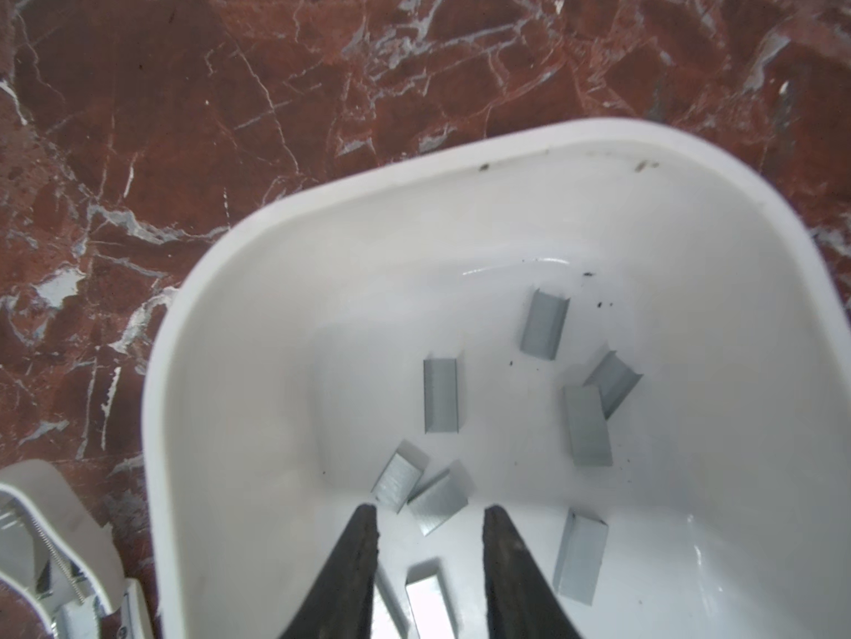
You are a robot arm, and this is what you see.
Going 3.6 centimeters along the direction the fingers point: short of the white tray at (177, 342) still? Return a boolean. false
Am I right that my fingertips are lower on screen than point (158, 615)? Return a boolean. false
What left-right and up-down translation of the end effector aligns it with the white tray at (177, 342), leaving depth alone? left: 5.9 centimeters; up: 3.9 centimeters
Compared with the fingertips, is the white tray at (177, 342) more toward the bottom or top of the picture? top
